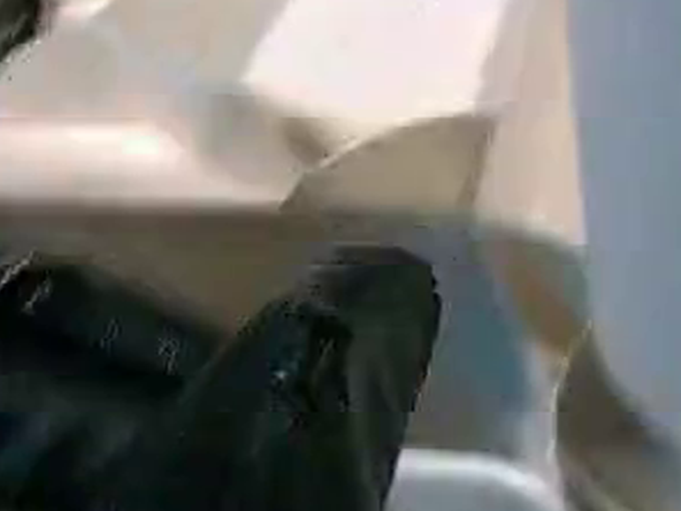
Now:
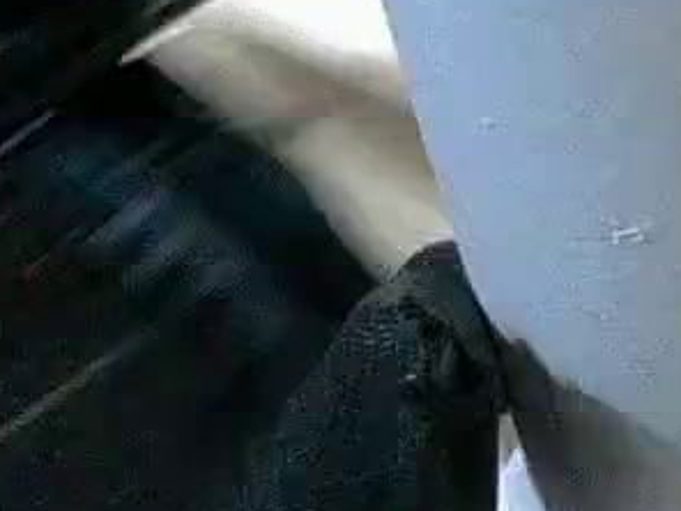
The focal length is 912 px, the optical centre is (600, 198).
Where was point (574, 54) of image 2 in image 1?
moved
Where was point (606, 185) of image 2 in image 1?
moved
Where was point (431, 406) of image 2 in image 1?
on the gripper
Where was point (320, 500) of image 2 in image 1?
on the gripper
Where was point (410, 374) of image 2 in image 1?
on the gripper
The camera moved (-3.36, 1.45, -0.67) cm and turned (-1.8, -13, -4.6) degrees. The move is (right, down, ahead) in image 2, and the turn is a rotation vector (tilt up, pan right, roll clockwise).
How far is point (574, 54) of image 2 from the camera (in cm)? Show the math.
In image 1: it moved, so can't triangulate
Estimated depth ~ 6.4 cm
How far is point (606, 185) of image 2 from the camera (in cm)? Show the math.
In image 1: it moved, so can't triangulate
Estimated depth ~ 7.0 cm
